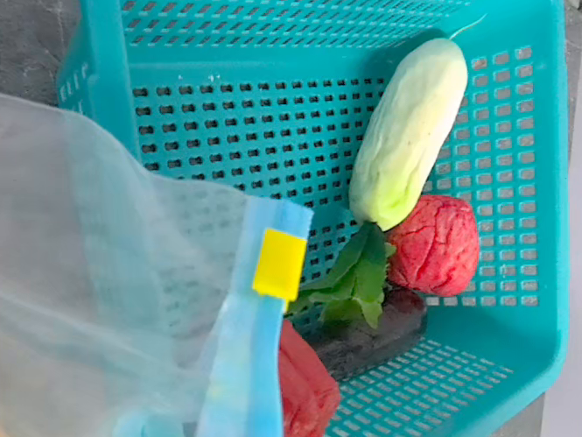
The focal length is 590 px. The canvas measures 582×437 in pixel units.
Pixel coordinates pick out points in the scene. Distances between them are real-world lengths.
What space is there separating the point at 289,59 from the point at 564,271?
9.12 inches

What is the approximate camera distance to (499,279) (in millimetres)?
456

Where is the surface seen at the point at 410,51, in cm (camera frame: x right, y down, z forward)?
(7.9, -10.6, 46.1)

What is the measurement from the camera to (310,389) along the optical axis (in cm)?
29.8

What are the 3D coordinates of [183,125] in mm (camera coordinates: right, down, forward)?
(-62, -47, 337)

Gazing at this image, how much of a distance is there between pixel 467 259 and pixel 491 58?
13.0 centimetres

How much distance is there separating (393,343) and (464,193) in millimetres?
122

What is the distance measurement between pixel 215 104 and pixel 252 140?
3.4 cm

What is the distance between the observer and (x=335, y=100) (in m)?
0.43

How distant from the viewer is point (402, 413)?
0.36m

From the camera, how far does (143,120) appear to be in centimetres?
31.6

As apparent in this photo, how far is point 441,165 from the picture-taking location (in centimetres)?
47.5

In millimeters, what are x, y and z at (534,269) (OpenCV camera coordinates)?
(164, 37, 444)

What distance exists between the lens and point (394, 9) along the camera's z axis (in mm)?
385

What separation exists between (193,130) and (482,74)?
22.2cm

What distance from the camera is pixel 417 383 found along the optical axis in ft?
1.31

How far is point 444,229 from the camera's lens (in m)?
0.42
